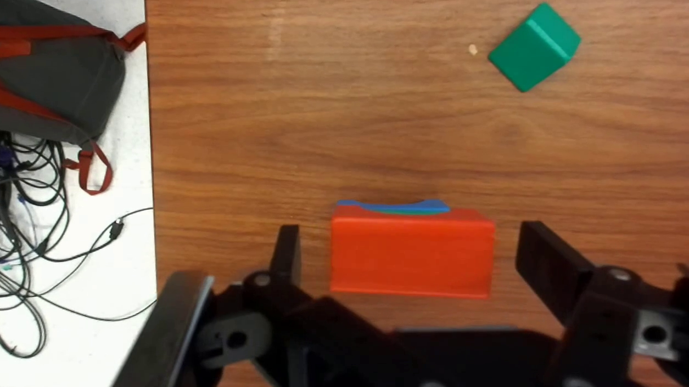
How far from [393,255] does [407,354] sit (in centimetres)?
9.7

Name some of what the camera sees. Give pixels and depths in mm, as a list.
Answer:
- brown wood-grained table (238,132): 237 mm

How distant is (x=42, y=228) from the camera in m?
1.053

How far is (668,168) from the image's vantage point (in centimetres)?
22.0

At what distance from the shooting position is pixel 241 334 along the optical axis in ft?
0.372

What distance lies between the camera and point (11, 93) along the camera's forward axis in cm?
79.7

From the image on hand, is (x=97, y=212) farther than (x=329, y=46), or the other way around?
(x=97, y=212)

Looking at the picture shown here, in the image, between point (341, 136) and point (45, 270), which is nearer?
point (341, 136)

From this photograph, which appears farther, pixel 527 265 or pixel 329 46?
pixel 329 46

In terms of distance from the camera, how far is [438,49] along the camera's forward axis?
0.222 metres

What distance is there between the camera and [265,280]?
113 mm

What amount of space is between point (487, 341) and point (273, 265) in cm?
6.4

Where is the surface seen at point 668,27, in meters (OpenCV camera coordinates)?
(0.168, -0.087, 0.210)

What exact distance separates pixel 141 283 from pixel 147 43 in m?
0.970

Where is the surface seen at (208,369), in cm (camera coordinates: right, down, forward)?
(-3.6, 4.7, 10.7)

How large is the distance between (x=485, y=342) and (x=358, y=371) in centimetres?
3.3

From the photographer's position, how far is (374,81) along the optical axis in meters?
0.227

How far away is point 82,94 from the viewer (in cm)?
90.2
